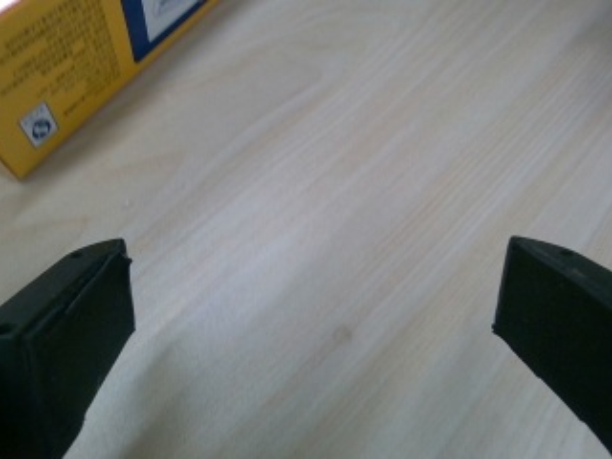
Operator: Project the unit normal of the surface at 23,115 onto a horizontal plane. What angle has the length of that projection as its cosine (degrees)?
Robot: 4
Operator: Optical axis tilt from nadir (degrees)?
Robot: 29
